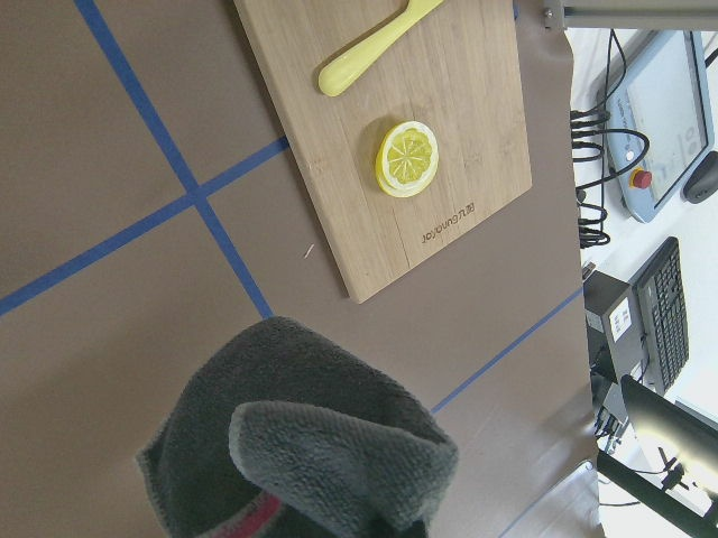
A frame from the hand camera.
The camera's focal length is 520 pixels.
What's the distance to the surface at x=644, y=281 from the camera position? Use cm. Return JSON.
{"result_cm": 100.5}
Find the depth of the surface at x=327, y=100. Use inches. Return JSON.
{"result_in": 15.6}
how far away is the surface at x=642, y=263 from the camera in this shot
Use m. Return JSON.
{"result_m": 1.008}
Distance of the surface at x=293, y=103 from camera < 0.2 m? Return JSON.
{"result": false}
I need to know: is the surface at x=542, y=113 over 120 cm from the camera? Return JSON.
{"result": false}
